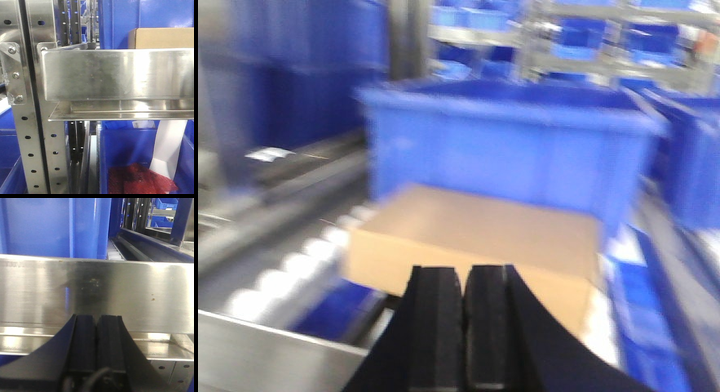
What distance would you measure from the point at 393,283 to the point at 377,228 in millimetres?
53

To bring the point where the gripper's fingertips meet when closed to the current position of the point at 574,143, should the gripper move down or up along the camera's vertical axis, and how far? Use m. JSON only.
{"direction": "up", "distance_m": 0.073}

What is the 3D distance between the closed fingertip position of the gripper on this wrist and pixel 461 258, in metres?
0.22

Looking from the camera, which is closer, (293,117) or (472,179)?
(472,179)

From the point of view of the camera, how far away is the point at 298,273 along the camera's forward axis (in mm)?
410

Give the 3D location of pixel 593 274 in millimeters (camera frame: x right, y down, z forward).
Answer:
(106, 72, 319)

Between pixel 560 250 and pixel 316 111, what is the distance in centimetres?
57.6

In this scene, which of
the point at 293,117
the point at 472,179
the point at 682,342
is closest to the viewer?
the point at 682,342

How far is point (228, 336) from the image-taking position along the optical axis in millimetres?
296

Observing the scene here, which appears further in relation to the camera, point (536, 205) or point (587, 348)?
point (536, 205)

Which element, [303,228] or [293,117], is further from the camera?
[293,117]

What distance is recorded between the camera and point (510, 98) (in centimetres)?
87.2

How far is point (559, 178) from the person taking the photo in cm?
45.8

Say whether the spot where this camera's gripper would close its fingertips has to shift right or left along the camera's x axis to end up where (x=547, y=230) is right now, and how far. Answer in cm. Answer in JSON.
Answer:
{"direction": "right", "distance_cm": 8.7}

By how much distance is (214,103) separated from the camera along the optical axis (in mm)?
402

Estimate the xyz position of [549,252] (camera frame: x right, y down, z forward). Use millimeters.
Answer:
(80, 61, 355)

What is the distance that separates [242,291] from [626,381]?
39.0 centimetres

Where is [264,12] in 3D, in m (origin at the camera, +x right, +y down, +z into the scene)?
(-0.340, -0.298, 0.713)

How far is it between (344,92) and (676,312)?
2.322 feet

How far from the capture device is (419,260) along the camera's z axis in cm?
35.4

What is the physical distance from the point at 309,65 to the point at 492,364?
29.75 inches

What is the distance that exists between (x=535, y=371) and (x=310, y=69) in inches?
29.77

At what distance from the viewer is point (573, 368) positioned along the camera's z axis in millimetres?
74

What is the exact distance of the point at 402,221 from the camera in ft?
1.28

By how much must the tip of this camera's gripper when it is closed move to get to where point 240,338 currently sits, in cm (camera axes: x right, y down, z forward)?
(-15.8, 8.3, 17.4)

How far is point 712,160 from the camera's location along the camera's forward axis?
536 millimetres

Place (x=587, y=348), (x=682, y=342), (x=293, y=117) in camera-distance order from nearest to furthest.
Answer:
(x=587, y=348)
(x=682, y=342)
(x=293, y=117)
